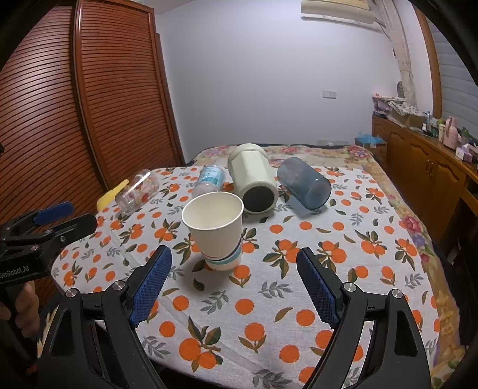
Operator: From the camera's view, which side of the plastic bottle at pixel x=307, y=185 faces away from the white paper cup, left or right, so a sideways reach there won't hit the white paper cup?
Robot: right
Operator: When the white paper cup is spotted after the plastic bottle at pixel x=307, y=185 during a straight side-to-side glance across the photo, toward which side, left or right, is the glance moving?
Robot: left
